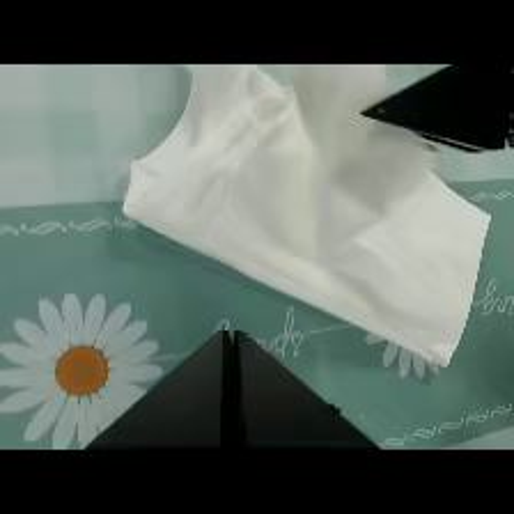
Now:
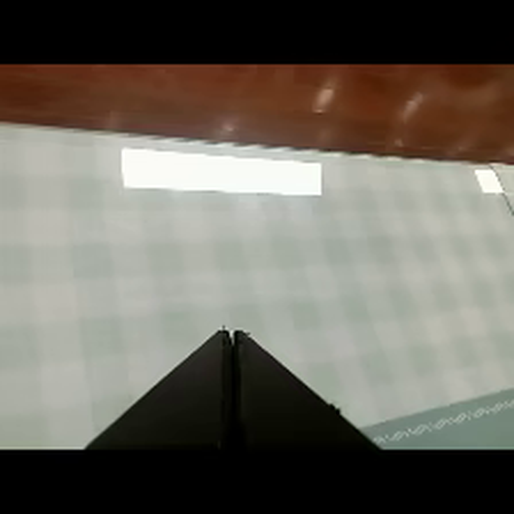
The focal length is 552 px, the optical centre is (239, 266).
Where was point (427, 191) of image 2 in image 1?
out of view
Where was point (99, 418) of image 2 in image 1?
[147, 121]
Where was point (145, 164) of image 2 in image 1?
out of view
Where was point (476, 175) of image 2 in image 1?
out of view
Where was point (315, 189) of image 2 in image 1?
out of view
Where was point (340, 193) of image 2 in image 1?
out of view
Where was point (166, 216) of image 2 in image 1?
out of view
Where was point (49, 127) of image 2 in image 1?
out of view
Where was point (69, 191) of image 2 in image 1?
out of view
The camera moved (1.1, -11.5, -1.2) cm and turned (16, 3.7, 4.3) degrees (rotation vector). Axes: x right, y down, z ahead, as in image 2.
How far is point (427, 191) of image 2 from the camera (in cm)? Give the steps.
In image 1: out of view, so can't triangulate
Depth: about 80.8 cm
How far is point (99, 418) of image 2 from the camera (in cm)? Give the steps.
In image 1: (147, 121)
Lens distortion: small
Without the rotation = (147, 121) rotated by (-16, -3.7, -4.3) degrees = (108, 286)
Disparity in y = 286 - 418 = -132 px
Pixels from centre = 286 - 266 = 20 px
Depth = (focal length * move down - pixels from centre * move ahead) / disparity = (552 * (-11.5) - 20 * (-1.2)) / (-132) = (-6348 - (-24)) / (-132) = -6324 / (-132) = 47.9 cm
